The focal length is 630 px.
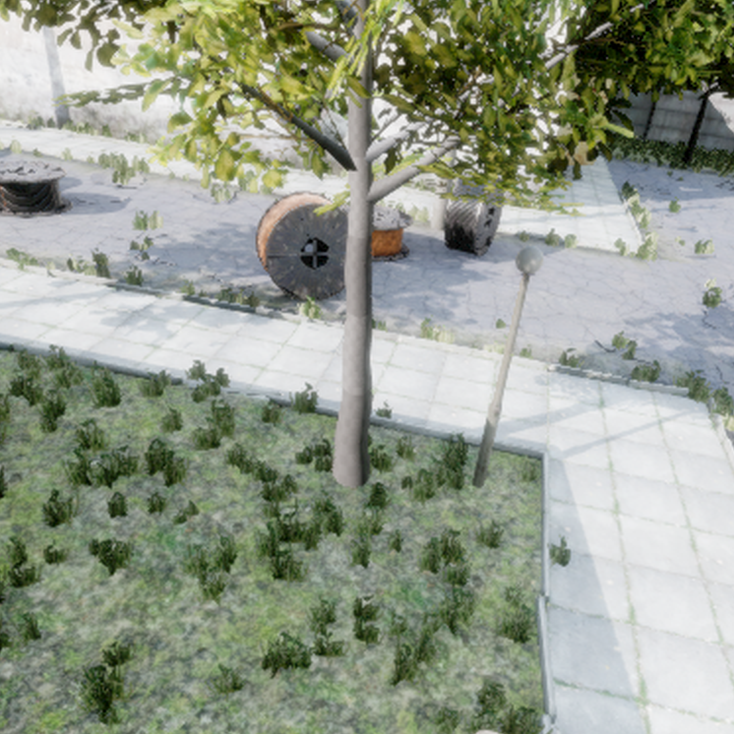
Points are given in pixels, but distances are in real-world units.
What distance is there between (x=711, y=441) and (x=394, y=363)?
18.8 feet

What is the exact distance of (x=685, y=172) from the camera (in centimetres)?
3326

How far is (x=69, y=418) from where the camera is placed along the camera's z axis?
9.52 metres

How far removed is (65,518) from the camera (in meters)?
7.57

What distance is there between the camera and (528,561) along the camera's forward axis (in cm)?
758

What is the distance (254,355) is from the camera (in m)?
11.7

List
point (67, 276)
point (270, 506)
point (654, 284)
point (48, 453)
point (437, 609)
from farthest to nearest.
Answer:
point (654, 284)
point (67, 276)
point (48, 453)
point (270, 506)
point (437, 609)

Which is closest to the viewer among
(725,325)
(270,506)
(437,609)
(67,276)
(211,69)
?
(211,69)

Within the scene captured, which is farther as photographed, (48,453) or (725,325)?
(725,325)

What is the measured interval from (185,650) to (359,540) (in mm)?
2396

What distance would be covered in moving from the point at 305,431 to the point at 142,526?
2.85 m

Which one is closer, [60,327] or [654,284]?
[60,327]

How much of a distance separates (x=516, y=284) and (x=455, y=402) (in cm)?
643

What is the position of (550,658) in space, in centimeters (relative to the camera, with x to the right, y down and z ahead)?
(191, 304, 618)

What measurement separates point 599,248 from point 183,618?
675 inches

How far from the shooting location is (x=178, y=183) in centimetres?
2126

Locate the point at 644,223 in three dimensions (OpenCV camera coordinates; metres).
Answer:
(9.85, -4.98, 22.26)

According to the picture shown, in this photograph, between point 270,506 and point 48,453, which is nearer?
point 270,506

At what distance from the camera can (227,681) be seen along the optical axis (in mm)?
5700

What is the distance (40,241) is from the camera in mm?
15702

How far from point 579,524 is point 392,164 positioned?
530cm

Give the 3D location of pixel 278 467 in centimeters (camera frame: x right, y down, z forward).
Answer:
(-122, 145, 886)

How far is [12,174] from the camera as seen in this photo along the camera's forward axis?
17156 millimetres
